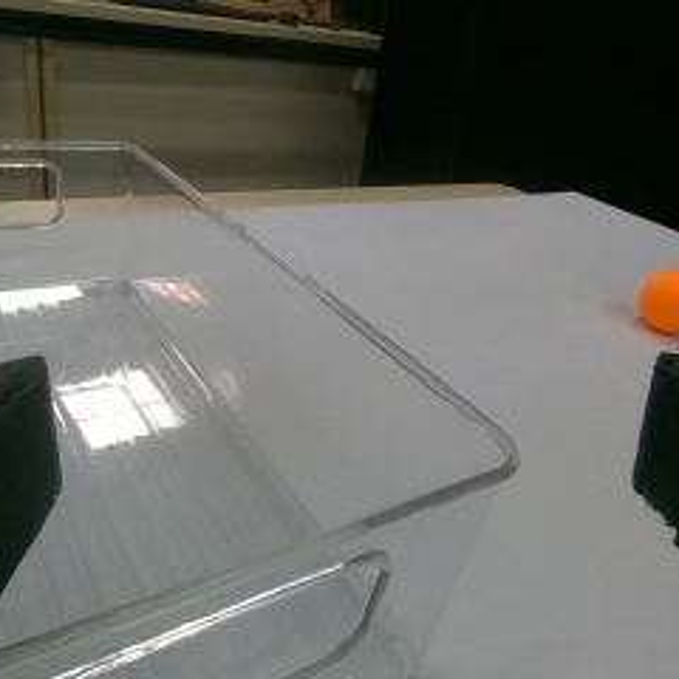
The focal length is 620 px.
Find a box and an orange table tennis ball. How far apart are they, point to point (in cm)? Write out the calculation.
Box: at (284, 468), depth ~ 21.8 cm
Orange table tennis ball: at (677, 292), depth ~ 37.1 cm
Difference in the image plane ~ 25.1 cm
Depth difference = 37.1 - 21.8 = 15.3 cm
Total distance = sqrt(difference in the image plane**2 + depth difference**2) = sqrt(25.1**2 + 15.3**2) = 29.4 cm
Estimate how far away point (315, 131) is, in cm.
178.8
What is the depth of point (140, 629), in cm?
9.3
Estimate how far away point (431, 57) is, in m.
1.406
